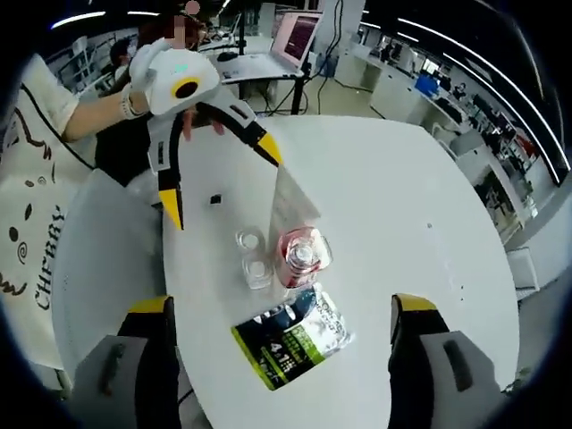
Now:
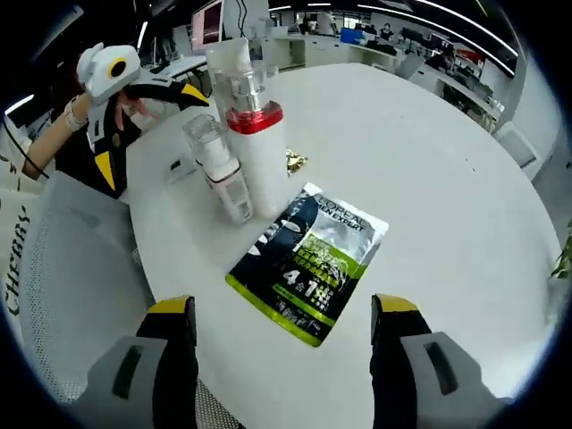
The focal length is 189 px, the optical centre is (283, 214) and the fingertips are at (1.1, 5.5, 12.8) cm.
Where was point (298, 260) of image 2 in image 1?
[284, 339]
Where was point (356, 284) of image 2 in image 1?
[313, 367]
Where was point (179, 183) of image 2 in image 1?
[214, 222]
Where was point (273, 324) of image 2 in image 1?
[251, 369]
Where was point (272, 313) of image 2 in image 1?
[254, 362]
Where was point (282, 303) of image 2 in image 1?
[263, 359]
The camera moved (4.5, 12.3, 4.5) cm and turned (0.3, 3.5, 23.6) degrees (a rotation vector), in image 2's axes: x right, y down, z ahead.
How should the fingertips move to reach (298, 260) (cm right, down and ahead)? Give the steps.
Same point in image 1: (284, 339)
Lens distortion: too large to triangulate
Estimated depth: about 19.0 cm
Right of the camera = (x - centre x) * depth / focal length = (298 - 283) * 19.0 / 189 = 1.5 cm
Down from the camera = (y - centre y) * depth / focal length = (260 - 214) * 19.0 / 189 = 4.6 cm
Offset = (right, down, depth) - fingertips = (1.5, 4.6, 19.0) - (1.1, 5.5, 12.8) = (0.4, -0.9, 6.2) cm
If I closed now, would that point be between the fingertips? no
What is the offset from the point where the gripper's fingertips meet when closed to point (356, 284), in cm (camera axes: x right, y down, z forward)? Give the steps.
Same point in image 1: (313, 367)
Lens distortion: too large to triangulate
Estimated depth: about 17.1 cm
Right of the camera: about 7.3 cm
Down from the camera: about 7.0 cm
Offset = (right, down, depth) - fingertips = (7.3, 7.0, 17.1) - (1.1, 5.5, 12.8) = (6.2, 1.5, 4.3) cm
If I closed now, would that point be between the fingertips? no
